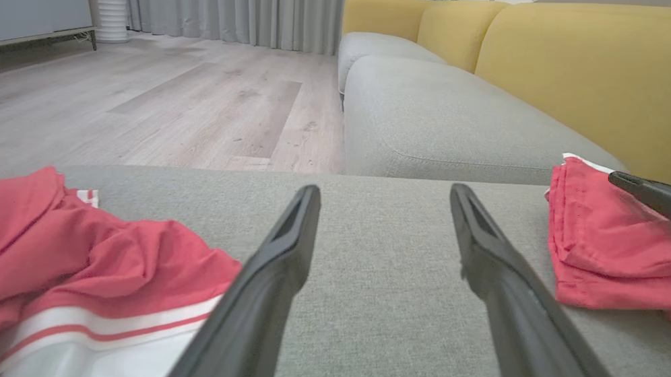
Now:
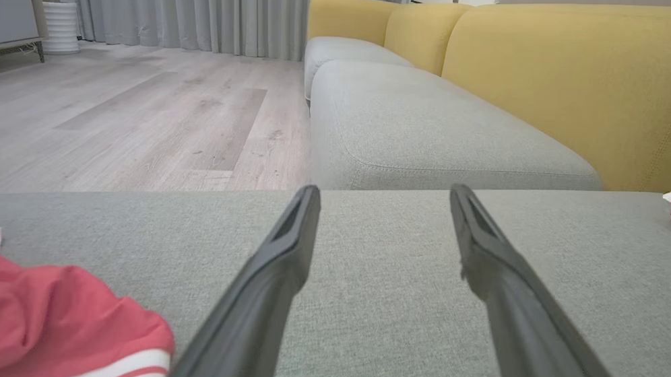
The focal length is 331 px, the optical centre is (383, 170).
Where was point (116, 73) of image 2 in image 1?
[162, 63]
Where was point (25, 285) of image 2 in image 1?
[136, 233]
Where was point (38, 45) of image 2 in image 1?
[91, 34]
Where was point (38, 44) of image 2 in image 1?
[91, 32]
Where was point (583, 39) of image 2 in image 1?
[623, 40]
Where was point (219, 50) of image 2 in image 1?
[257, 43]
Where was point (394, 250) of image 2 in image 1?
[435, 229]
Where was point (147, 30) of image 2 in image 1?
[190, 22]
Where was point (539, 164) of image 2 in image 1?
hidden
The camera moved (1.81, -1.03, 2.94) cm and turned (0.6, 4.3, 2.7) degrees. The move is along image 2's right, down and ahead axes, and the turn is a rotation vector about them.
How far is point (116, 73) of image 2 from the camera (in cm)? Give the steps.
Match in image 1: (162, 63)
Lens distortion: too large to triangulate
Depth ≈ 202.8 cm
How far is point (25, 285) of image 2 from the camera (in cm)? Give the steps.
Match in image 1: (136, 233)
Lens distortion: too large to triangulate
Depth ≈ 15.2 cm
